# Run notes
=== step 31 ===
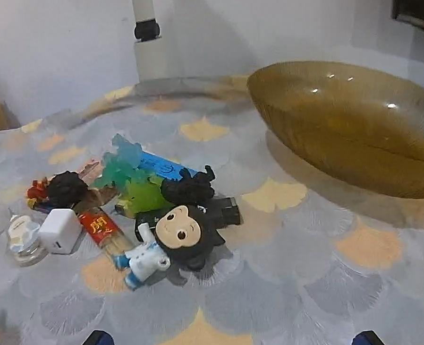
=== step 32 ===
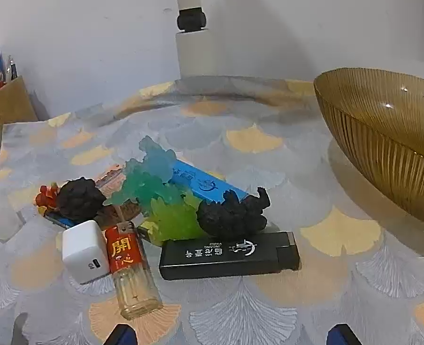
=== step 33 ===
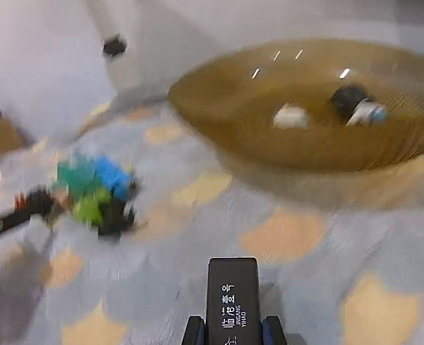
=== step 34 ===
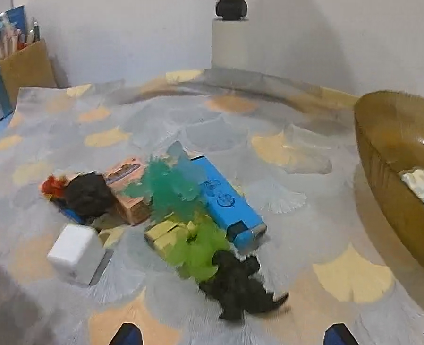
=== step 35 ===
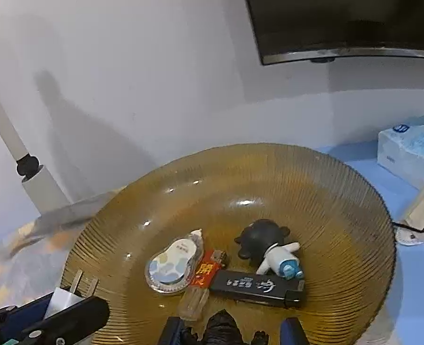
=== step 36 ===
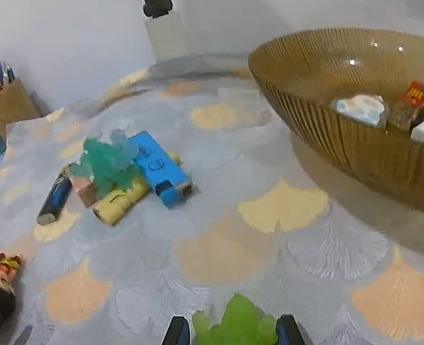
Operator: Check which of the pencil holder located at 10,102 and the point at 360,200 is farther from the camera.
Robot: The pencil holder located at 10,102.
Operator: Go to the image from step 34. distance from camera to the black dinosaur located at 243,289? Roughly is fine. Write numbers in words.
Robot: One hundred forty-eight millimetres.
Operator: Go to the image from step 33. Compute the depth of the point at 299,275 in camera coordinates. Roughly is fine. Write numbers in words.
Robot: One hundred fifty-two millimetres.
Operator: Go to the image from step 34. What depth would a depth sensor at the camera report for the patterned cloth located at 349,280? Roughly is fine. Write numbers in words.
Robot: One hundred sixty millimetres.
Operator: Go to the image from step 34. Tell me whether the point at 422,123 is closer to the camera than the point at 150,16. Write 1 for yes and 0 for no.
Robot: 1
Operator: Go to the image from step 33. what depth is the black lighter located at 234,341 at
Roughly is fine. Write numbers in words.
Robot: Ninety-five millimetres.
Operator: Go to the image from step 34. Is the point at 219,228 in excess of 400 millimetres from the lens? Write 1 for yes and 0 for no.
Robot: 0
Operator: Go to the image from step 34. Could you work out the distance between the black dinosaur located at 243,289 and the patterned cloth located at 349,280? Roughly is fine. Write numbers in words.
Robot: Seventy-two millimetres.
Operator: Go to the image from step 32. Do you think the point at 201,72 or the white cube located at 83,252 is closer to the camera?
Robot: The white cube located at 83,252.
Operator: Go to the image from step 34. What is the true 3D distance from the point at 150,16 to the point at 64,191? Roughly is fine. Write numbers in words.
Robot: Three hundred twenty-nine millimetres.
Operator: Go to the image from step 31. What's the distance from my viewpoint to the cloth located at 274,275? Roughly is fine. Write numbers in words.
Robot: One hundred seventy-eight millimetres.
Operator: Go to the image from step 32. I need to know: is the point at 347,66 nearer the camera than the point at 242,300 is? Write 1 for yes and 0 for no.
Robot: 0
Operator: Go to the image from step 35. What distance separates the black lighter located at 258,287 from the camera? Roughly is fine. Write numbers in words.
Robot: Two hundred twenty-two millimetres.
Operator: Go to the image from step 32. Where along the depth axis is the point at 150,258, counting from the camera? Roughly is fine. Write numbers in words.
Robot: One hundred eighty millimetres.
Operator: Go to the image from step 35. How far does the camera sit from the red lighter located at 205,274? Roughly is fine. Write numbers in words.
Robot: Two hundred fifty-three millimetres.
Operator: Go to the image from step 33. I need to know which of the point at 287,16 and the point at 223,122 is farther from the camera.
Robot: The point at 287,16.
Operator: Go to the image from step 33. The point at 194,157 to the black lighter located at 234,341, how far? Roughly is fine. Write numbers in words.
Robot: Two hundred nineteen millimetres.
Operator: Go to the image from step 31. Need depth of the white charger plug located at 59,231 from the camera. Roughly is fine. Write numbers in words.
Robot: Two hundred seven millimetres.
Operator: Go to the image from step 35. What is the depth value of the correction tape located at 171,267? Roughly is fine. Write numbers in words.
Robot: Two hundred sixty-three millimetres.
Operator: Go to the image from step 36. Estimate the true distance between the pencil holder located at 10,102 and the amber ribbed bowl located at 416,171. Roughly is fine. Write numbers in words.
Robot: Six hundred thirteen millimetres.
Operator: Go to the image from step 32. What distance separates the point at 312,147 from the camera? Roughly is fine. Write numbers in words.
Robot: Two hundred seventy-six millimetres.
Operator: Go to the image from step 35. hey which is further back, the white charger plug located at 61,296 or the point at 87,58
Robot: The point at 87,58.
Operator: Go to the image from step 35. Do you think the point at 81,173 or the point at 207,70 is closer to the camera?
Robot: The point at 207,70.
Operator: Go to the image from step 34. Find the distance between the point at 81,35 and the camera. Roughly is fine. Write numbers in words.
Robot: Four hundred forty-eight millimetres.
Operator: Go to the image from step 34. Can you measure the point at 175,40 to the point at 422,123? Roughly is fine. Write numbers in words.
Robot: Three hundred fifty millimetres.
